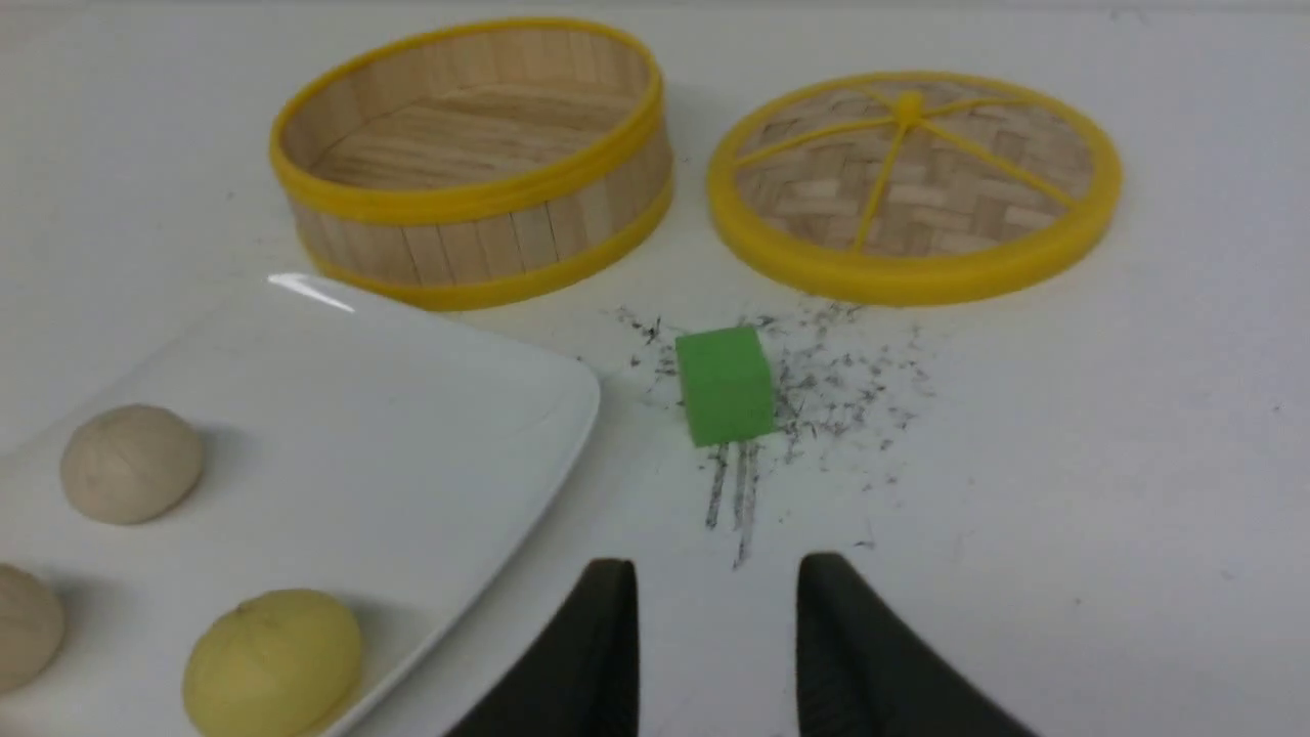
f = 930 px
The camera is 281 millimeters above the table.
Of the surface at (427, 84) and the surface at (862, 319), the surface at (862, 319) is lower.
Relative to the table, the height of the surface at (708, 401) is 23 millimeters.
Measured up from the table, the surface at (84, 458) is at 36 millimeters.
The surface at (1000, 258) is 17 millimeters above the table.
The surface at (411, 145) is 29 millimeters above the table.
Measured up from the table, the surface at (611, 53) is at 54 millimeters.
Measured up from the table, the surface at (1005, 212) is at 23 millimeters.
